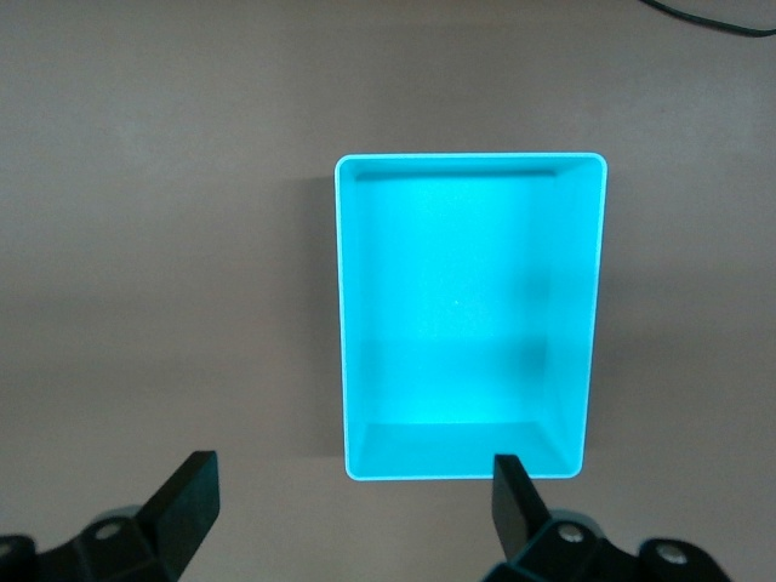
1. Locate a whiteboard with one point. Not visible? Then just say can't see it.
can't see it
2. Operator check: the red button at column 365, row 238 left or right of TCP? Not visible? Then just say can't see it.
can't see it
